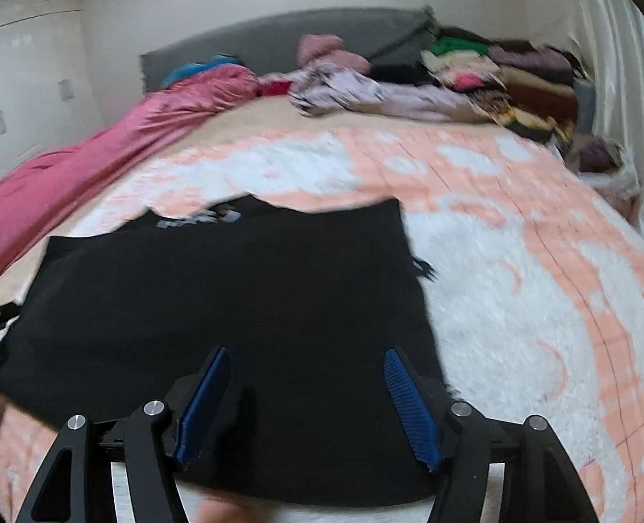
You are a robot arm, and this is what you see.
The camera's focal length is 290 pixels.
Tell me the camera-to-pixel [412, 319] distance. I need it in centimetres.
16.7 cm

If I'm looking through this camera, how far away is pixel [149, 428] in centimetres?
5.7 cm

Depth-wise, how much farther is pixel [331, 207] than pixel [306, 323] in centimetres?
13.1 cm

